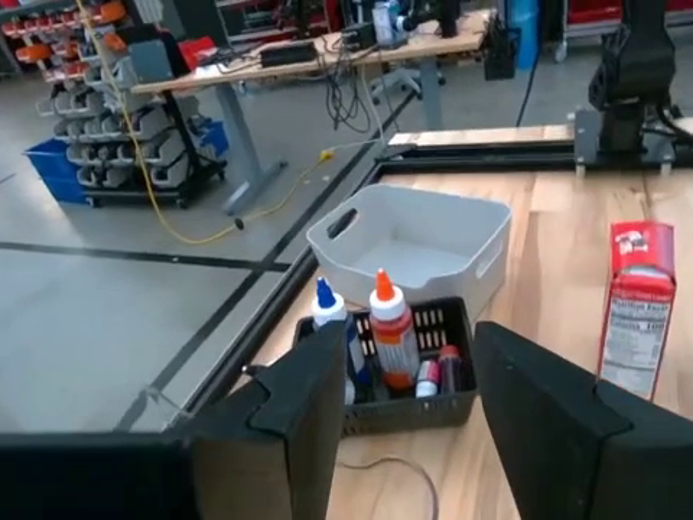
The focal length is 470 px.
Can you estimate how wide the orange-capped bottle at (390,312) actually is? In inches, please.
1.3 inches
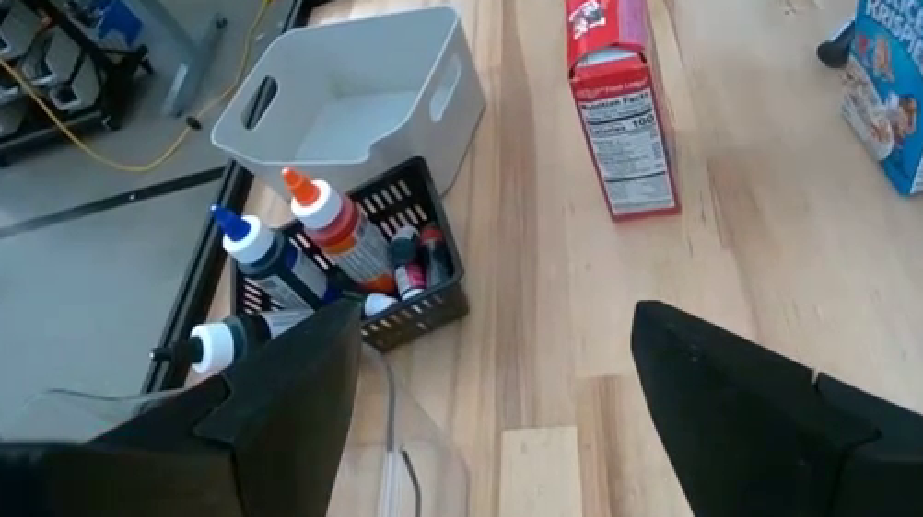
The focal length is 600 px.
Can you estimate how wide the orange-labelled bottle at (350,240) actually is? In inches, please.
1.3 inches
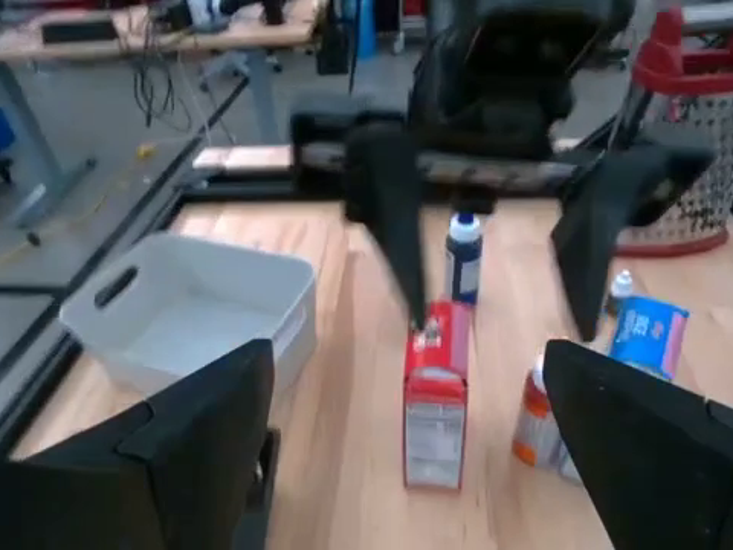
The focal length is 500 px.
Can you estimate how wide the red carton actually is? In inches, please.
1.4 inches
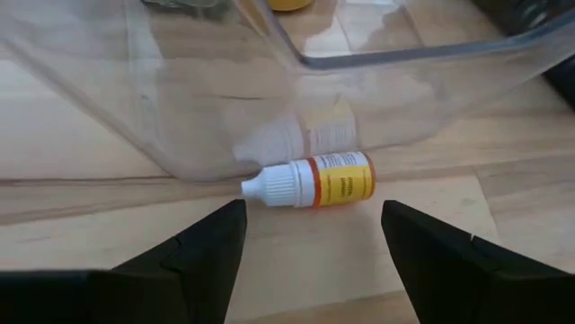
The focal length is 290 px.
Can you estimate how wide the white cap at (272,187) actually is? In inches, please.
0.5 inches
